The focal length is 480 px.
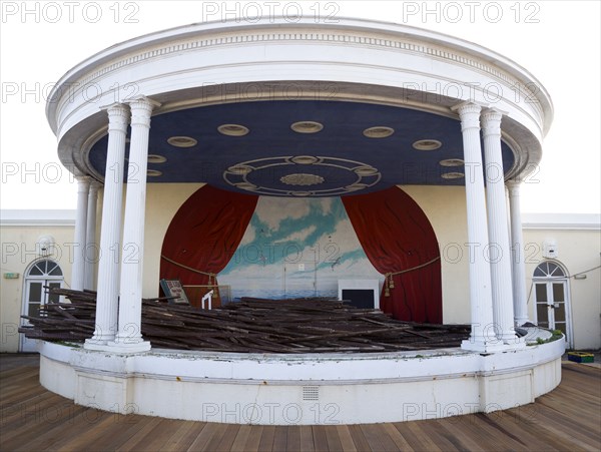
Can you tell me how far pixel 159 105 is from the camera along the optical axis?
25.4ft

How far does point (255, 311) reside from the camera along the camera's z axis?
32.8 ft

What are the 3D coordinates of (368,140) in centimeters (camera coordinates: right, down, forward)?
(142, -179, 1004)

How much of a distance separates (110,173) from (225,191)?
7237mm

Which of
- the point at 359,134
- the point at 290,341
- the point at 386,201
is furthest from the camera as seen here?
the point at 386,201

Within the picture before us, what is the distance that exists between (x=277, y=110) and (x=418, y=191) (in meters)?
7.07

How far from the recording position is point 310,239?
15.3m

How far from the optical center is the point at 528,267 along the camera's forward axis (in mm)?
14961

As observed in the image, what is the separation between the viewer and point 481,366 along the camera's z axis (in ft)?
22.0

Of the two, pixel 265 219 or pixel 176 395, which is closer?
pixel 176 395

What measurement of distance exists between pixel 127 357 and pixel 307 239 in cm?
908

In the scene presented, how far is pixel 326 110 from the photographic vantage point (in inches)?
326

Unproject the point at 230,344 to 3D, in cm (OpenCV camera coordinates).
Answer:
(-113, 191, 774)

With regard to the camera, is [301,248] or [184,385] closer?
[184,385]

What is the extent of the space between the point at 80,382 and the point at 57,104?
5618 millimetres

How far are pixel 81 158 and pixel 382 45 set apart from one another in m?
7.48

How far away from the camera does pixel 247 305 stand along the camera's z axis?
10914 mm

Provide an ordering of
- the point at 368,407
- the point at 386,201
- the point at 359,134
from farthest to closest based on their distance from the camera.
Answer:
the point at 386,201 → the point at 359,134 → the point at 368,407

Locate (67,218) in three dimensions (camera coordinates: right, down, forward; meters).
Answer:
(-7.15, -0.22, 14.68)

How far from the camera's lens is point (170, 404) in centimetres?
640

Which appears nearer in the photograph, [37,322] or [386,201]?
[37,322]

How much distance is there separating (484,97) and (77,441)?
7.57 meters

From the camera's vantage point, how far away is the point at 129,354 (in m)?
6.80
